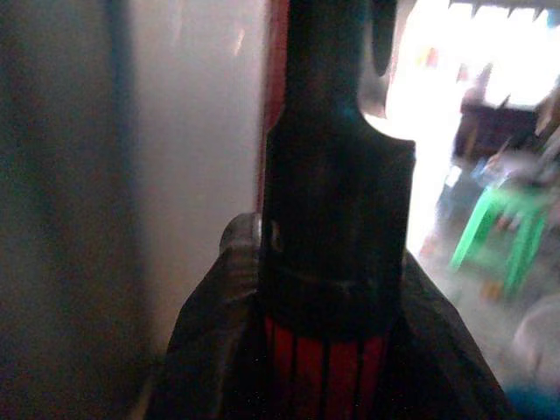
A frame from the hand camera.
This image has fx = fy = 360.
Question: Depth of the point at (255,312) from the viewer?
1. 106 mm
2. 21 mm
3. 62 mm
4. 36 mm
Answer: 3.

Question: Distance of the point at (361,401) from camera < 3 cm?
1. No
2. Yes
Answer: 1.

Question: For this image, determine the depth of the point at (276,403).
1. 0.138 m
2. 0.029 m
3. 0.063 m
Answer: 3.

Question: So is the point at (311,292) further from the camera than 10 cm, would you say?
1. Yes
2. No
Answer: 2.

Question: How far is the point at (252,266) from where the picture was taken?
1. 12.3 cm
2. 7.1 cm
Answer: 2.

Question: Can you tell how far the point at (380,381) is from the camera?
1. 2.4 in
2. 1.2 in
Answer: 1.

